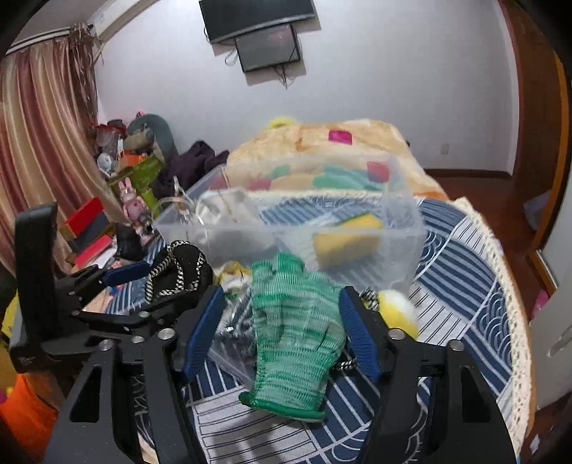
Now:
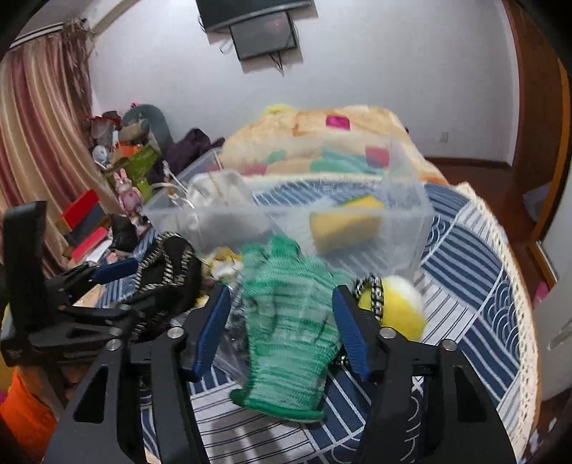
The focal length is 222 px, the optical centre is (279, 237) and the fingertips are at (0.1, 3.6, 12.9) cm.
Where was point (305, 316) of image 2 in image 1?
[308, 326]
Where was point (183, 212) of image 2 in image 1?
[193, 228]
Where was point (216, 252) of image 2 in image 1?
[226, 265]
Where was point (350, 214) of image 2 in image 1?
[350, 233]
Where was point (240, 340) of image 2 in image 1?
[248, 348]
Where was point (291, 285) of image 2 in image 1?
[297, 297]
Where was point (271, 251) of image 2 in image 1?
[278, 267]
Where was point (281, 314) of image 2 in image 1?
[287, 324]
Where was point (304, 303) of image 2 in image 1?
[307, 314]
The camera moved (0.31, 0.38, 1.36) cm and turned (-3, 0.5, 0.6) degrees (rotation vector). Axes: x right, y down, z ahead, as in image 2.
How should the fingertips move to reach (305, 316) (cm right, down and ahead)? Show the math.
Match in image 1: (308, 326)
Lens distortion: small
Corrected for the turn = (308, 326) rotated by (3, -0.5, -0.6) degrees = (306, 312)
Parallax in y = 312 - 316 = -4 px, too small to triangulate
Estimated depth ≈ 11.5 cm
Right of the camera ≈ 1.4 cm
Down from the camera ≈ 4.4 cm
From the fingertips = (right, down, depth) - fingertips = (1.4, 4.4, 11.5) - (0.1, 3.6, 12.9) = (1.3, 0.8, -1.4) cm
Is that point where the fingertips would close? yes
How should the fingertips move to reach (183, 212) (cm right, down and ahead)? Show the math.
Match in image 1: (193, 228)
Lens distortion: small
Corrected for the turn = (193, 228) rotated by (3, -0.5, -0.6) degrees = (190, 217)
Parallax in x = 190 - 183 = 7 px, too small to triangulate
Estimated depth ≈ 17.2 cm
Right of the camera ≈ -8.0 cm
Down from the camera ≈ -2.1 cm
From the fingertips = (right, down, depth) - fingertips = (-8.0, -2.1, 17.2) - (0.1, 3.6, 12.9) = (-8.1, -5.7, 4.3) cm
Is that point where the fingertips would close? no
